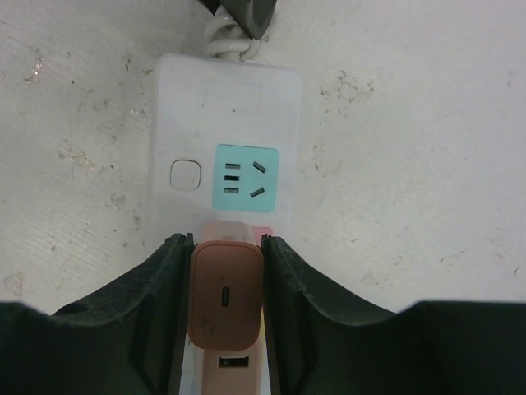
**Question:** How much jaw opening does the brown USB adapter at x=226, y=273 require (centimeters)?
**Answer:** 2.5

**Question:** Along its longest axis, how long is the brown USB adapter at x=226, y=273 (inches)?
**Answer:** 1.5

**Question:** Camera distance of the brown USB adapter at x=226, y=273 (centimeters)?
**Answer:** 12.4

